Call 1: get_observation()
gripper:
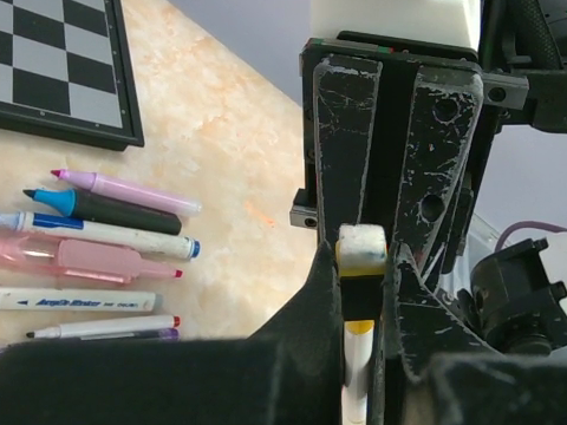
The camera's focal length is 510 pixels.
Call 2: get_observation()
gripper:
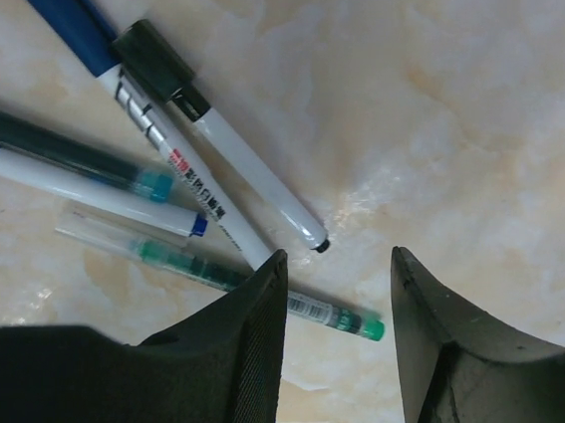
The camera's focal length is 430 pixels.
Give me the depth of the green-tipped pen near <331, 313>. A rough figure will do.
Approximately 19 centimetres.
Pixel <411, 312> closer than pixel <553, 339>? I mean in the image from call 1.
Yes.
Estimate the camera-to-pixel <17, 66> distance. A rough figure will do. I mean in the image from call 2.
Approximately 15 centimetres.
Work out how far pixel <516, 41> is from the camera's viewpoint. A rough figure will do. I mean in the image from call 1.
Approximately 22 centimetres.
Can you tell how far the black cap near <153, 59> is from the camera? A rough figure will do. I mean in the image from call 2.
Approximately 14 centimetres.
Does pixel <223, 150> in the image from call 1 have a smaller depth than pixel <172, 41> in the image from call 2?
No.
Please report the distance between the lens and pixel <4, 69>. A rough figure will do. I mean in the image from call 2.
Approximately 15 centimetres.
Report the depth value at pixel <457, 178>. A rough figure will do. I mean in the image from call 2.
Approximately 17 centimetres.
